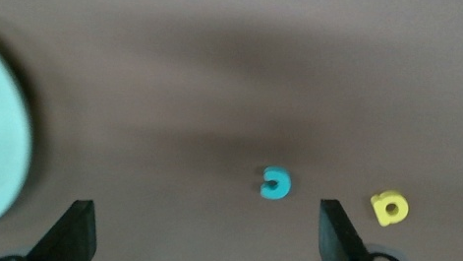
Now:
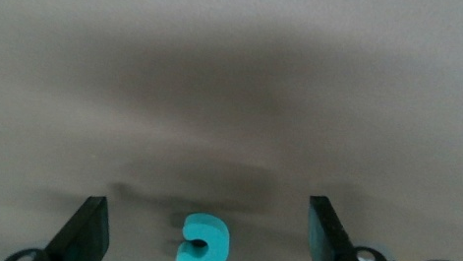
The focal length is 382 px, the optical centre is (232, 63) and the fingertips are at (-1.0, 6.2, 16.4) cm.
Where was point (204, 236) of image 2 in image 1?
[275, 178]
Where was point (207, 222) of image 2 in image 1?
[276, 170]
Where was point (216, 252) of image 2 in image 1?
[283, 185]
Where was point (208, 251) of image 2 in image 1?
[278, 186]
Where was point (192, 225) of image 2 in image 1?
[268, 172]
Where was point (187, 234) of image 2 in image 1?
[266, 178]
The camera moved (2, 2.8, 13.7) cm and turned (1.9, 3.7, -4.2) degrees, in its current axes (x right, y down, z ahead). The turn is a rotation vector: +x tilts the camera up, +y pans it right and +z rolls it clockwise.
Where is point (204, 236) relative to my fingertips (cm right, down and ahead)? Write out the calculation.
Match in image 1: (275, 178)
Lens distortion: small
Corrected for the turn = (275, 178) rotated by (-1.9, -3.7, 4.2) degrees = (241, 193)
Disparity in y = 193 − 236 = -43 px
Pixels from centre = 193 − 63 = 130 px
Depth = (focal length × move down − pixels from centre × move ahead) / disparity = (382 × 2.8 − 130 × 13.7) / (-43) = (1069.6 − 1781) / (-43) = -711.4 / (-43) = 16.5 cm
Right of the camera = (x − centre x) × depth / focal length = (204 − 232) × 16.5 / 382 = -1.2 cm
Down from the camera = (y − centre y) × depth / focal length = (236 − 63) × 16.5 / 382 = 7.5 cm
From the fingertips = (right, down, depth) − fingertips = (-1.2, 7.5, 16.5) − (-1.0, 6.2, 16.4) = (-0.2, 1.3, 0.1) cm
Between the fingers? maybe
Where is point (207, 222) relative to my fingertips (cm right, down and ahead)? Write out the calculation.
Match in image 1: (276, 170)
Lens distortion: small
Corrected for the turn = (276, 170) rotated by (-1.9, -3.7, 4.2) degrees = (243, 185)
Disparity in y = 185 − 222 = -37 px
Pixels from centre = 185 − 63 = 122 px
Depth = (focal length × move down − pixels from centre × move ahead) / disparity = (382 × 2.8 − 122 × 13.7) / (-37) = (1069.6 − 1671.4) / (-37) = -601.8 / (-37) = 16.3 cm
Right of the camera = (x − centre x) × depth / focal length = (207 − 232) × 16.3 / 382 = -1.1 cm
Down from the camera = (y − centre y) × depth / focal length = (222 − 63) × 16.3 / 382 = 6.8 cm
From the fingertips = (right, down, depth) − fingertips = (-1.1, 6.8, 16.3) − (-1.0, 6.2, 16.4) = (-0.1, 0.6, -0.1) cm
Between the fingers? yes
